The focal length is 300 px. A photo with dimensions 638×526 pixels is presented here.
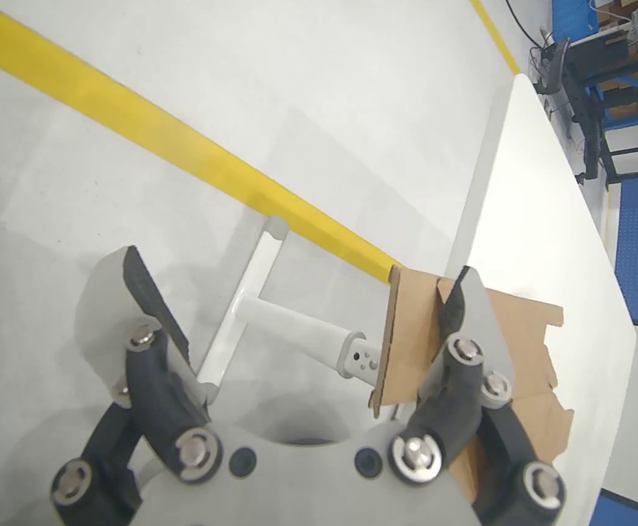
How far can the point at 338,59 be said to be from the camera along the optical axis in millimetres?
907

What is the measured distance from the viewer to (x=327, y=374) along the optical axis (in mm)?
895

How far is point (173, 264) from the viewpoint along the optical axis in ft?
2.128

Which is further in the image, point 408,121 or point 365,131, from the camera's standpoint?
point 408,121

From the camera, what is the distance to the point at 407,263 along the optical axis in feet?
3.722

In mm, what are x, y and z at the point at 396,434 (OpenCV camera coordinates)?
(16, 36, 62)

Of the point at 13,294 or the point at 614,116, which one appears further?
the point at 614,116

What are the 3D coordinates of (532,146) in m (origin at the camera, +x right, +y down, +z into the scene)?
(0.202, -0.110, 0.271)

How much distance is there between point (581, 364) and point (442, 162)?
39.53 inches

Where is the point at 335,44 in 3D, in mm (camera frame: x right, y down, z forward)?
(54, -695, 899)

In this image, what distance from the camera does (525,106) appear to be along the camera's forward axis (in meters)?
0.259

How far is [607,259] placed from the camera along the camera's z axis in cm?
48.9

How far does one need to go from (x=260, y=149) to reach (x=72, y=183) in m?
0.427

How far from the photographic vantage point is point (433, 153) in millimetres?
1210

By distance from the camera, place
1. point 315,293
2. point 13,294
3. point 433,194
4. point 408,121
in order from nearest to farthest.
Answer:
point 13,294
point 315,293
point 408,121
point 433,194

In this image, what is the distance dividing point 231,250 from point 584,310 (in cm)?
68.8

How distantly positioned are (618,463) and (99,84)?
3884 millimetres

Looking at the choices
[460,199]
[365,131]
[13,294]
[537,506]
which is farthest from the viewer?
[460,199]

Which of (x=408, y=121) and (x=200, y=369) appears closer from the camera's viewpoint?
(x=200, y=369)

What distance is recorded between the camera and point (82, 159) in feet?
1.788

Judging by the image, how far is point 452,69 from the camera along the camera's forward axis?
1280 mm

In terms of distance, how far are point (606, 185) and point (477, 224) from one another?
415.8 centimetres

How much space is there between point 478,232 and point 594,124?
2.842 metres
